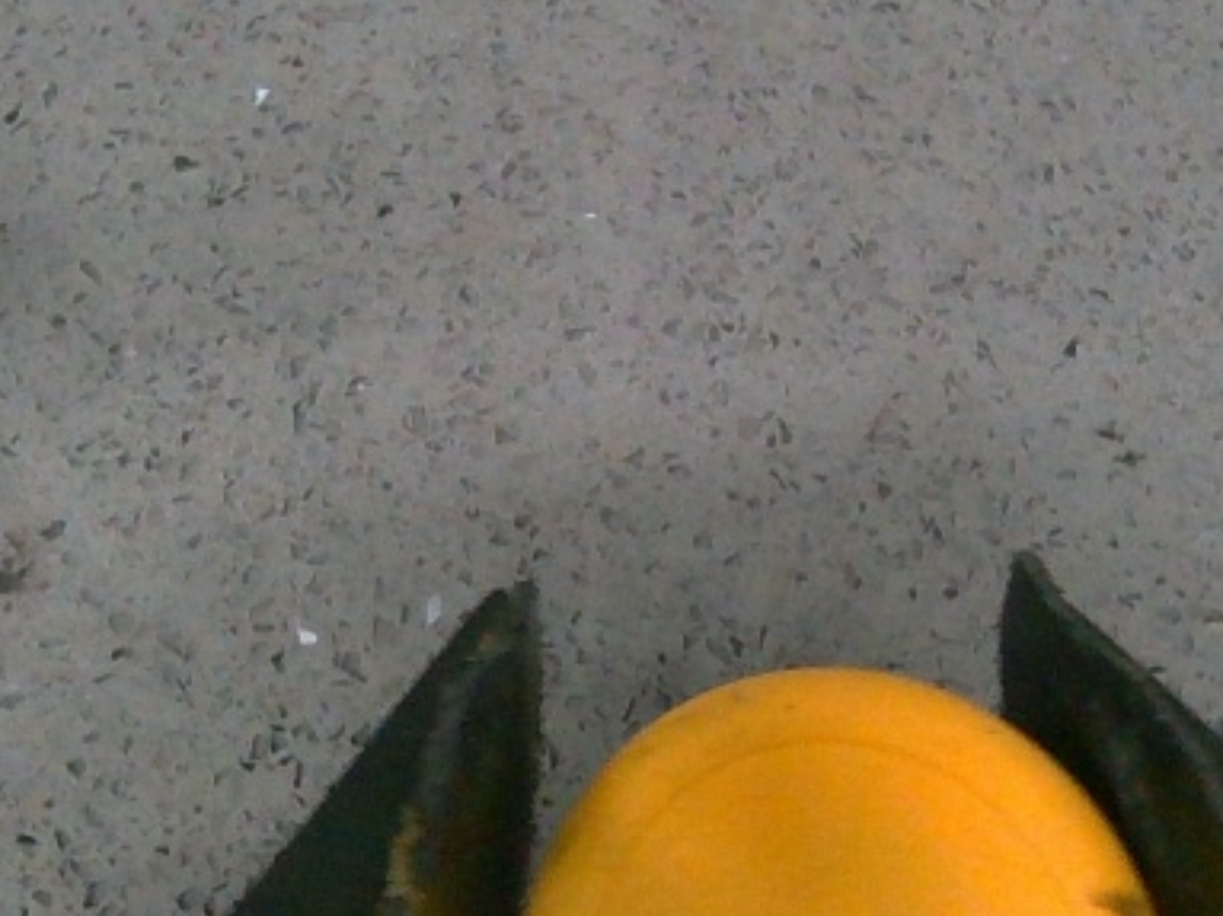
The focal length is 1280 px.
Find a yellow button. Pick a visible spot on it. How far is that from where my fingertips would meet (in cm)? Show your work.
Where the fingertips would meet: pixel (760, 576), depth ~ 10.2 cm
Yellow button: pixel (835, 882), depth ~ 7.1 cm
Forward = object depth - fingertip depth = 7.1 - 10.2 = -3.1 cm
Right of the fingertips ~ 0.1 cm
Down from the fingertips ~ 1.2 cm
Straight-line distance = sqrt(forward**2 + right**2 + down**2) = sqrt((-3.1)**2 + 0.1**2 + 1.2**2) = 3.3 cm
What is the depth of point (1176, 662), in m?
0.162
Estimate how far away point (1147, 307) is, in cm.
19.0
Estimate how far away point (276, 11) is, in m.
0.207
